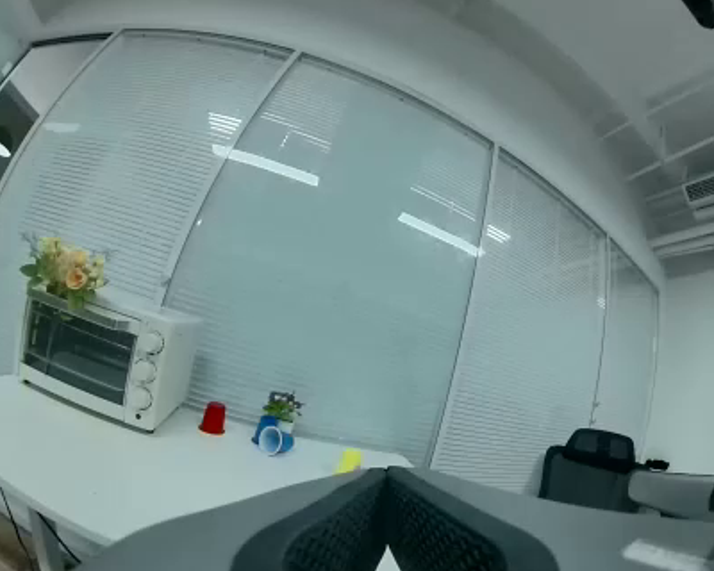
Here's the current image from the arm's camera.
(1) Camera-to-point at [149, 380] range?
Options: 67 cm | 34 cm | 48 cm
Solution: 48 cm
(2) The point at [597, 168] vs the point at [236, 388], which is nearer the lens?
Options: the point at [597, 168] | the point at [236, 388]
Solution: the point at [236, 388]
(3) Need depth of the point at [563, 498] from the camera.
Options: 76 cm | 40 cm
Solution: 76 cm
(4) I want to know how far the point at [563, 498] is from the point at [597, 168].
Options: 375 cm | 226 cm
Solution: 226 cm
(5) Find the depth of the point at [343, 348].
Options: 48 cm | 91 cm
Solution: 91 cm
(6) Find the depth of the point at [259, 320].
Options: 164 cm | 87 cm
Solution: 87 cm
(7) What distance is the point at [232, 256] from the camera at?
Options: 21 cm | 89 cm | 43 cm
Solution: 89 cm
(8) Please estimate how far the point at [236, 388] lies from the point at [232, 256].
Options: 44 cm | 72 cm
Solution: 44 cm
